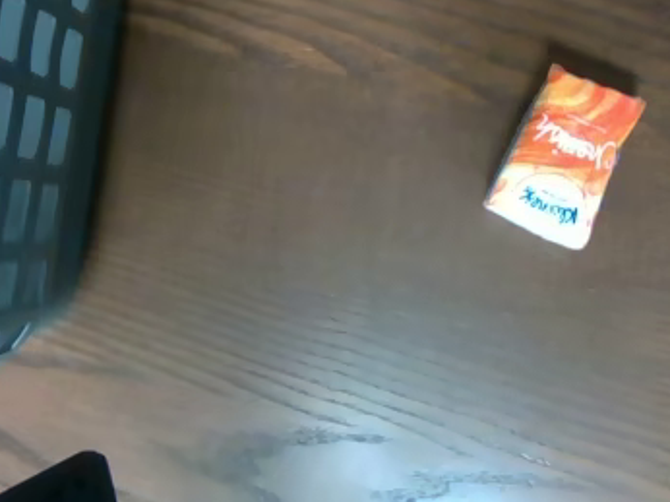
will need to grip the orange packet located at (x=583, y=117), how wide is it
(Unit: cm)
4.6cm.

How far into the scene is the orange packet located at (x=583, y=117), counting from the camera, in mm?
284mm.

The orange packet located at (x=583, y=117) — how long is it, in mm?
72mm.

